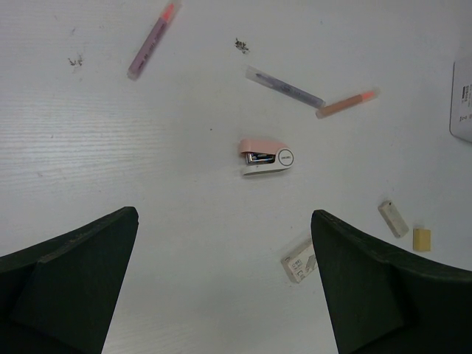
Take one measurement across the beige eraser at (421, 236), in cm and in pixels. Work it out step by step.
Real size ≈ 3.3 cm
Edges: (421, 228), (421, 251)
Size in pixels = 251 - 228 = 23 px
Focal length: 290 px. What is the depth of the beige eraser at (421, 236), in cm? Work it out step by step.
Depth = focal length · real size / size in pixels = 290 · 3.3 / 23 = 41.6 cm
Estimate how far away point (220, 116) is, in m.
0.36
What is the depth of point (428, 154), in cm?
46.2
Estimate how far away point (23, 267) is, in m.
0.07
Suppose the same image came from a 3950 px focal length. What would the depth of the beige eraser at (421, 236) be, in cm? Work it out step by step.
Depth = focal length · real size / size in pixels = 3950 · 3.3 / 23 = 566.7 cm
